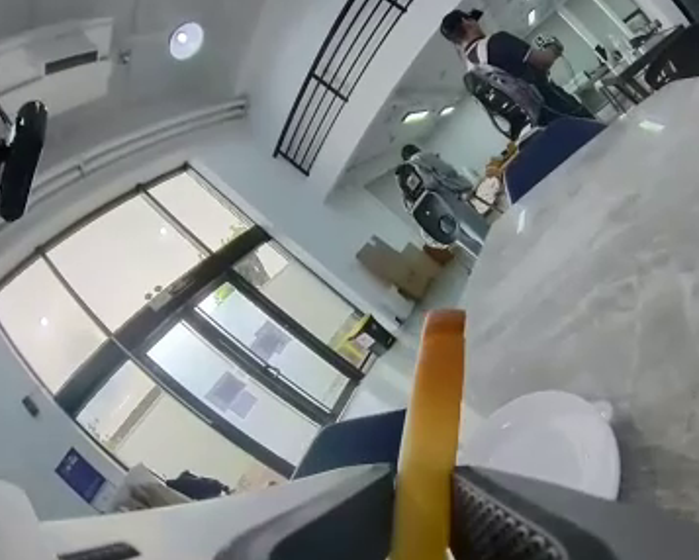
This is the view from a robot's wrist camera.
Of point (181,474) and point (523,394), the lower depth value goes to point (523,394).
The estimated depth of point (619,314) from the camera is 0.2 m.
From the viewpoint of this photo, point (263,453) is 3.1 m away.
